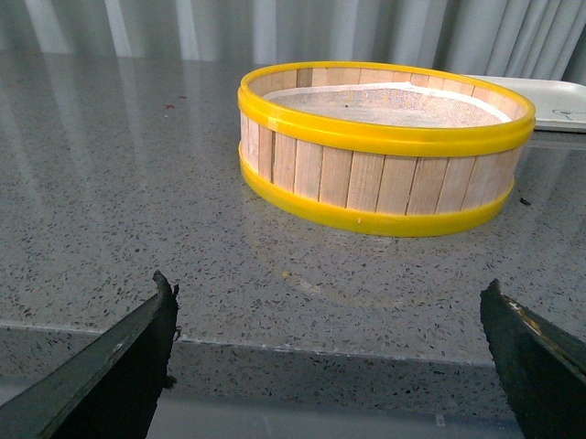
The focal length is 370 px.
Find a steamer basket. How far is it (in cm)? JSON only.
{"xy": [399, 178], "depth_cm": 20.7}
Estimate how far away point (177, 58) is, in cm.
76.5
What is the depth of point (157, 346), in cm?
8.7
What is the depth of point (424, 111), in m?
0.364
